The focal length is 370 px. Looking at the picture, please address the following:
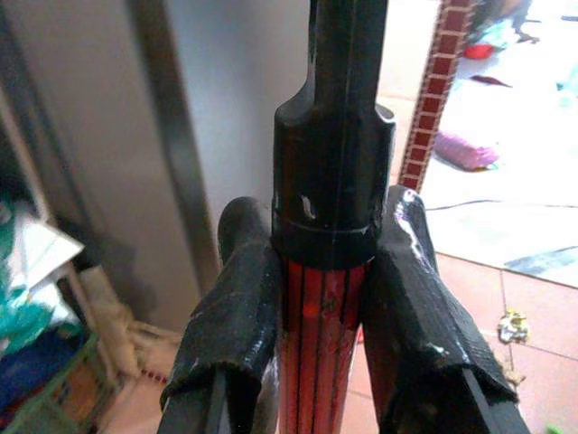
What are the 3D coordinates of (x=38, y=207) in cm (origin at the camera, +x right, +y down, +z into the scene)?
(-39.5, -1.2, 57.6)

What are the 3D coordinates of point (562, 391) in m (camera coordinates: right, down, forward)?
(0.653, 0.427, 0.894)

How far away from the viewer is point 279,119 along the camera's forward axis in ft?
0.219

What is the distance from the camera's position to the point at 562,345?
3.247 ft

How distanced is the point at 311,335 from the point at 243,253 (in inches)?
1.01

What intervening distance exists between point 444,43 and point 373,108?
38.62 inches

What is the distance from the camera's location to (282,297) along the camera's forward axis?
8.2cm

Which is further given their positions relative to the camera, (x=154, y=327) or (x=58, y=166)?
(x=154, y=327)

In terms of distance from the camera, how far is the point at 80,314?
715 millimetres

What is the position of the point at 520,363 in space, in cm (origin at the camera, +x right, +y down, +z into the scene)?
(58.8, 38.2, 94.6)

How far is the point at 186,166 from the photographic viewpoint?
52.6 cm

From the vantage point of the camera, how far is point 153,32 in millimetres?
417

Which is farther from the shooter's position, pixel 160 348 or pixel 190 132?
pixel 160 348

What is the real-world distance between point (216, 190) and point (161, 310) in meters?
0.384

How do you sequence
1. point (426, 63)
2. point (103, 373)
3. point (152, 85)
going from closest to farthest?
point (152, 85) → point (103, 373) → point (426, 63)

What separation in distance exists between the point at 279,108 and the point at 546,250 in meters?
1.501

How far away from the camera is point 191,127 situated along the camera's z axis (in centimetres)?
48.3

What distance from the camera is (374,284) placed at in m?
0.073

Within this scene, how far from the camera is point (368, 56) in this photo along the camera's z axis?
58 millimetres

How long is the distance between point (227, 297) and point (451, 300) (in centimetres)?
3.8

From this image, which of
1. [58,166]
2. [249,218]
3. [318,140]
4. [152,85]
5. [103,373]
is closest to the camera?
[318,140]

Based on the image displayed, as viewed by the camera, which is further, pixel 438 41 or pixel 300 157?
pixel 438 41

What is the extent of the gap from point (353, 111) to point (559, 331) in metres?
1.259
